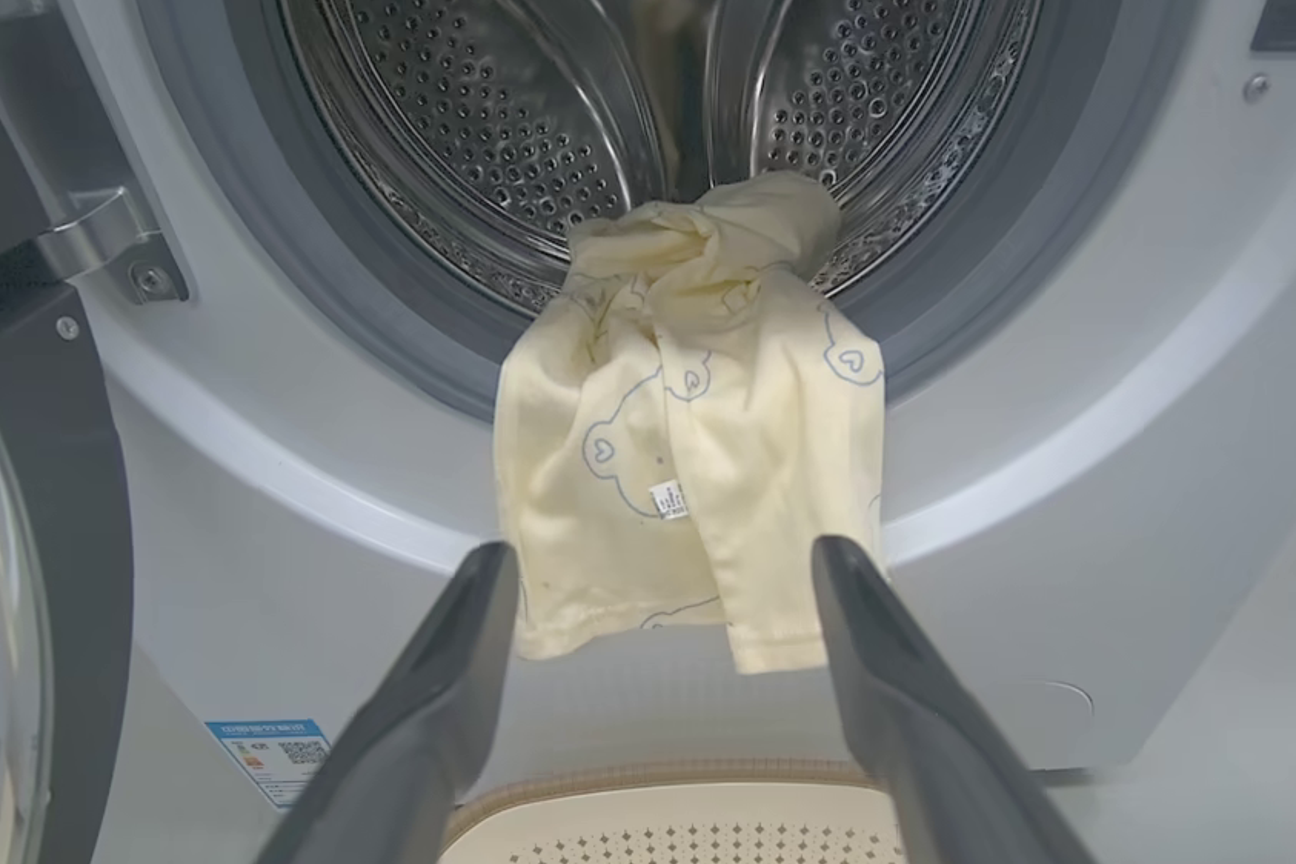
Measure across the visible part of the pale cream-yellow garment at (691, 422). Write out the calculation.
Actual span ~ 15.3 cm
Endpoints: (494, 422), (884, 422)
Span in pixels = 884 - 494 = 390 px
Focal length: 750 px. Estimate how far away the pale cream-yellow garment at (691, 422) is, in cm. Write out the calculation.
Depth = focal length * actual span / span in pixels = 750 * 15.3 / 390 = 29.4 cm
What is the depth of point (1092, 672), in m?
0.411
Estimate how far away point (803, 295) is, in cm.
29.7
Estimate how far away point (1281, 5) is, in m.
0.208
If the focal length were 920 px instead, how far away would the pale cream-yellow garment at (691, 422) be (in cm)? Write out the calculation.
Depth = focal length * actual span / span in pixels = 920 * 15.3 / 390 = 36.1 cm
